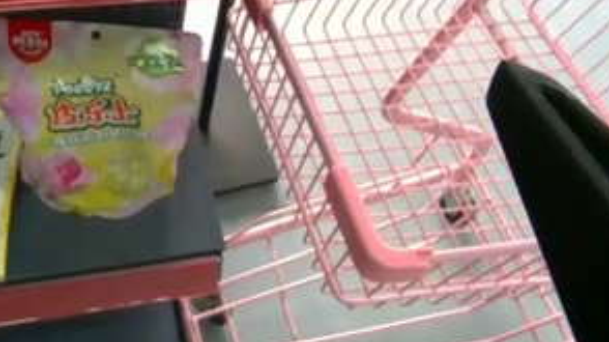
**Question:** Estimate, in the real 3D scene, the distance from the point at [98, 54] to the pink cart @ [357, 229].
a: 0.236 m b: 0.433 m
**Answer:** a

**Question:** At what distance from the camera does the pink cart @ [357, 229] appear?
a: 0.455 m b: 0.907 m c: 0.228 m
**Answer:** a

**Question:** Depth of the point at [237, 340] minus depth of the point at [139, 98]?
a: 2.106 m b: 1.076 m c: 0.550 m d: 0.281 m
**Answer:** c

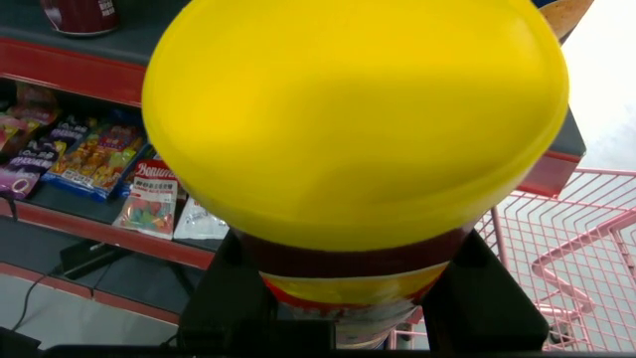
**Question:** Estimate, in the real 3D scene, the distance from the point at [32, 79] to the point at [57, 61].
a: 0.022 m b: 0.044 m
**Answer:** b

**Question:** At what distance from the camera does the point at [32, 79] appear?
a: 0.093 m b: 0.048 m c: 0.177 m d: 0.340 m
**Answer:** d

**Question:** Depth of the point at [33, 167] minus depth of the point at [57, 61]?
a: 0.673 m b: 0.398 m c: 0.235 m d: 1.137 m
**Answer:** b

